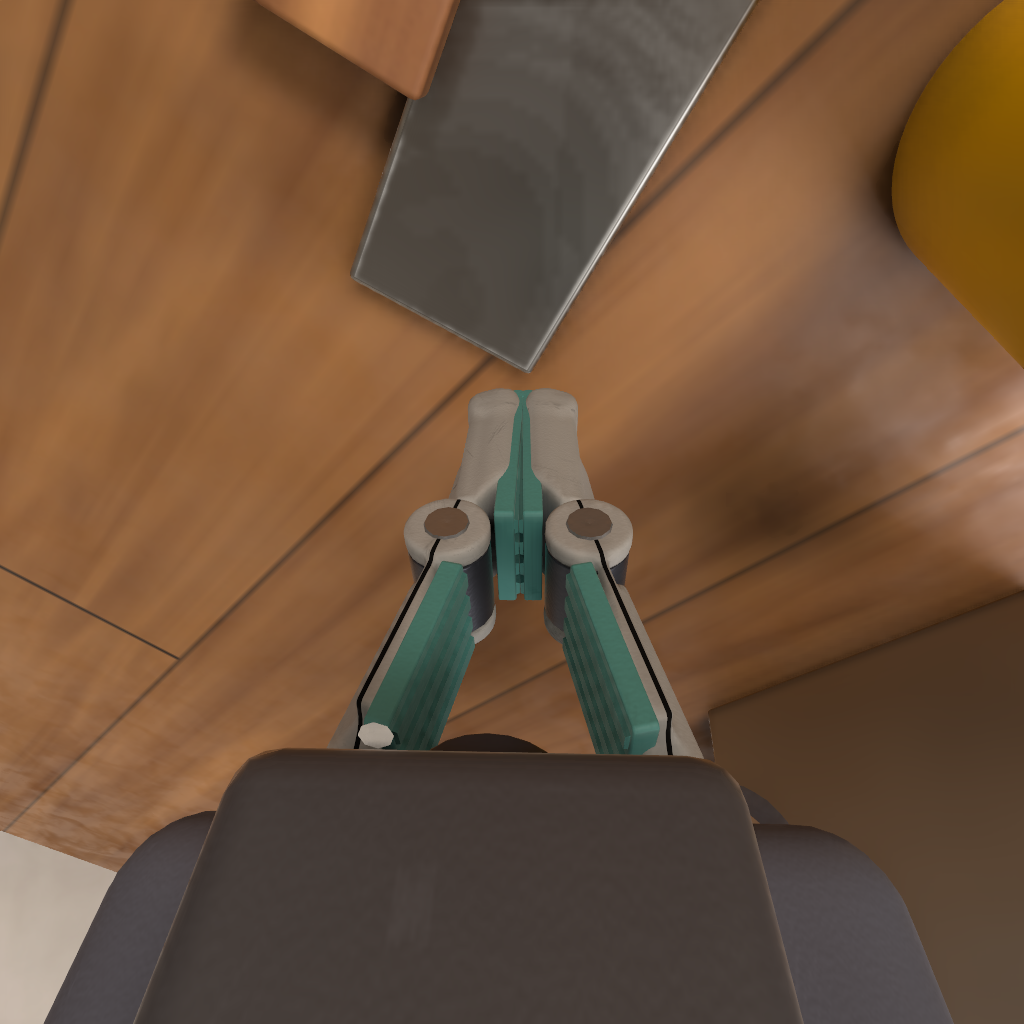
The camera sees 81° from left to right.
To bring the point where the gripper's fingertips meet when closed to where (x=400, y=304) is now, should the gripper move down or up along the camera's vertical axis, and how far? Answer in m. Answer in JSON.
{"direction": "up", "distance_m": 0.050}

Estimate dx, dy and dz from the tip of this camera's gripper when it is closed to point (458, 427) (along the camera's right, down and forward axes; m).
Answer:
(-0.021, -0.019, 0.070)

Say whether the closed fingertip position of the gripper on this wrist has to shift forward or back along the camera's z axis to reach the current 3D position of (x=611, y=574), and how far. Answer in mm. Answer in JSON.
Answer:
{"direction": "back", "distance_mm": 42}

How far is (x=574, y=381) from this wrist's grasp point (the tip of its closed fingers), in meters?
0.064

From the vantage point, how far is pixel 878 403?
0.182m

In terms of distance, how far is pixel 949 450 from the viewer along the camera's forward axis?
0.620 feet

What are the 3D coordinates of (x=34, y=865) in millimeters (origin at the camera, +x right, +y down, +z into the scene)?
(-1566, 1160, 1955)

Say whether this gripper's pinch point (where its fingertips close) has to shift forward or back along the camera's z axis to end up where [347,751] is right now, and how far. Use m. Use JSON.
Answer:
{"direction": "back", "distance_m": 0.099}

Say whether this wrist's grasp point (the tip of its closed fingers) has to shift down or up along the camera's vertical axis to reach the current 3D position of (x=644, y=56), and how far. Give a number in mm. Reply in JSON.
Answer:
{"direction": "up", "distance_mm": 89}

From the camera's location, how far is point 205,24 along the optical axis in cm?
14.1

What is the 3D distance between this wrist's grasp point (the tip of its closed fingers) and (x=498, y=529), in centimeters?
3.1

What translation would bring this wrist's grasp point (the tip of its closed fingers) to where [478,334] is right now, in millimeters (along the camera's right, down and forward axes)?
(-12, -42, 40)

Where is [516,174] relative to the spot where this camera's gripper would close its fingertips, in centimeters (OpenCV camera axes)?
(-0.1, -7.3, 1.2)

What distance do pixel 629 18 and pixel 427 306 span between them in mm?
81

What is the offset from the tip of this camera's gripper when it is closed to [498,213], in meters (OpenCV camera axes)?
(-0.006, -0.067, 0.018)

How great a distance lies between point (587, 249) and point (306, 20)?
0.078m

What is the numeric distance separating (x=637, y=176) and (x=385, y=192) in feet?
0.210

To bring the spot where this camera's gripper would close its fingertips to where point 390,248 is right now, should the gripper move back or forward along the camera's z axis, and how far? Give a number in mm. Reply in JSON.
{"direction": "forward", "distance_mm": 27}

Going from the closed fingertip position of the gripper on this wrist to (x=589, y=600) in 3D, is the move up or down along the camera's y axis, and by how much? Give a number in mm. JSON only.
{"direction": "down", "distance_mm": 24}

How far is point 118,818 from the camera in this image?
49.4 centimetres
